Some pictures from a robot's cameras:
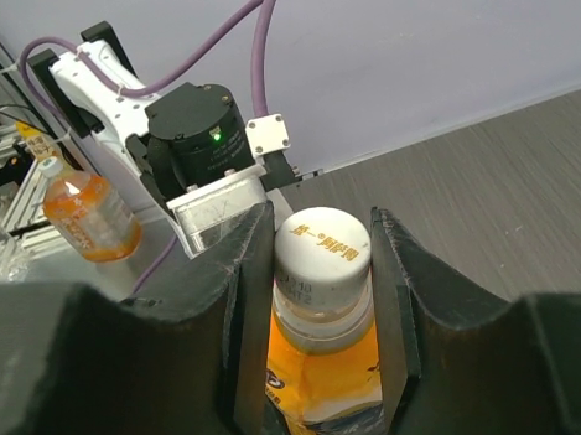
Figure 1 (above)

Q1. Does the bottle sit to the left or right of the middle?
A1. Left.

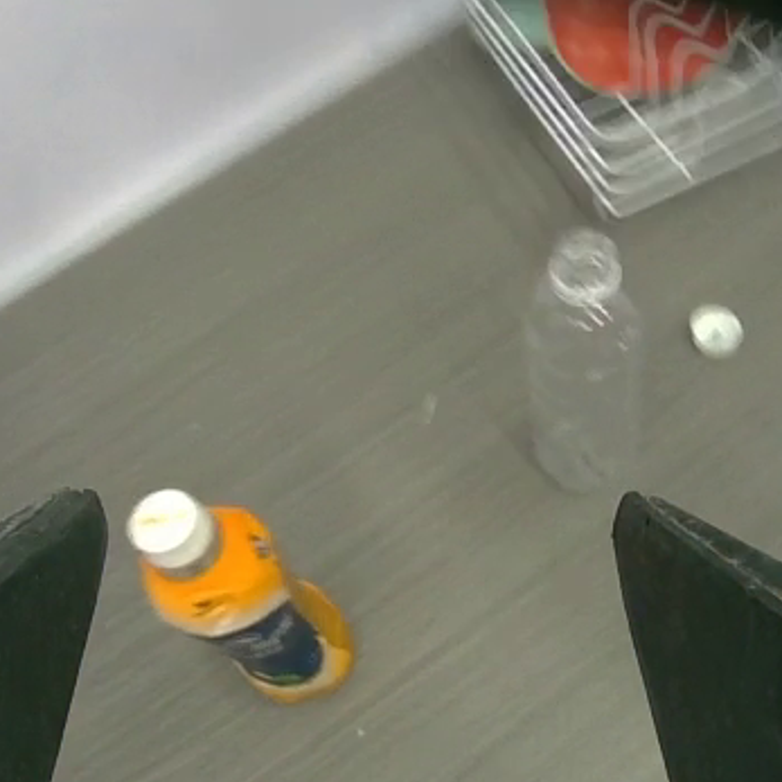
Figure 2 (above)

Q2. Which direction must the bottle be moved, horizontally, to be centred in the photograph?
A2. Right.

